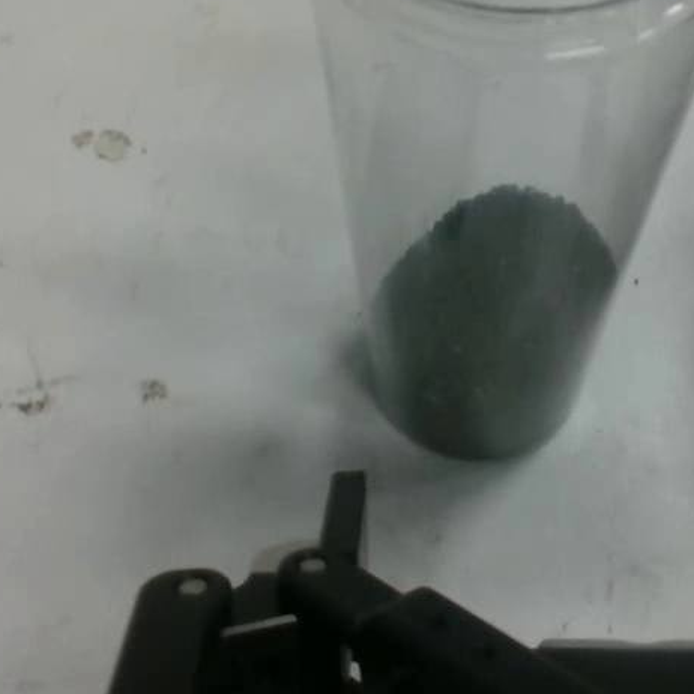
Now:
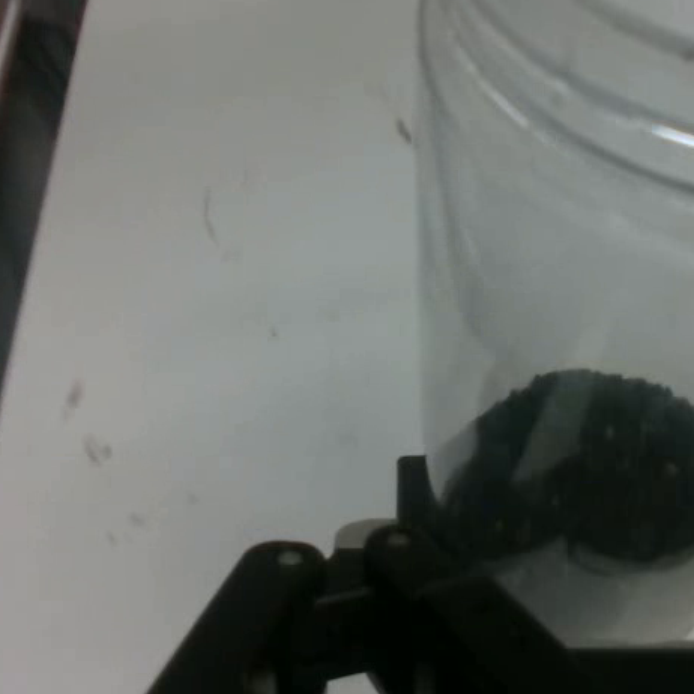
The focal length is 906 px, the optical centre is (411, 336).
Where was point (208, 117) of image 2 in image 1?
out of view
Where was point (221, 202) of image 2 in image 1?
out of view
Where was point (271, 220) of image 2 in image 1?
out of view
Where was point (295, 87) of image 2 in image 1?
out of view
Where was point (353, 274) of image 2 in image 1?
out of view
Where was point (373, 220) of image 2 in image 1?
out of view
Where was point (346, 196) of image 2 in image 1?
out of view
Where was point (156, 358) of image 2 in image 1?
out of view
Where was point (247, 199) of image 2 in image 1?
out of view
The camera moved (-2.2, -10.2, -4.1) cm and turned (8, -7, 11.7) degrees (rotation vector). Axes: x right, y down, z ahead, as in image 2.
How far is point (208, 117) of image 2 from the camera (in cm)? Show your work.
In image 1: out of view, so can't triangulate
Depth: about 53.8 cm
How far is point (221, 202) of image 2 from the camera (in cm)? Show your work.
In image 1: out of view, so can't triangulate
Depth: about 49.8 cm
